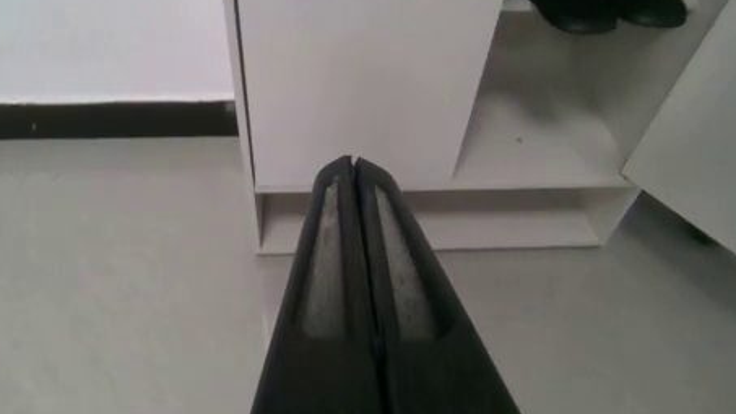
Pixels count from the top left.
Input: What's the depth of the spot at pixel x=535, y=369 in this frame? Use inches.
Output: 23.0
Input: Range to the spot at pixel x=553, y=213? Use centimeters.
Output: 69.3
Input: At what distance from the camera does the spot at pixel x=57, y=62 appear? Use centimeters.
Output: 65.1
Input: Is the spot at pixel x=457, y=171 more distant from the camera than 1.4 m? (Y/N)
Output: N
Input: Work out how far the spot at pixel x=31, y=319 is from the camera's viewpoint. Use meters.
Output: 0.552
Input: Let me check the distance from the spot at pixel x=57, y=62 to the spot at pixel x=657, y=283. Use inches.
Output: 31.2
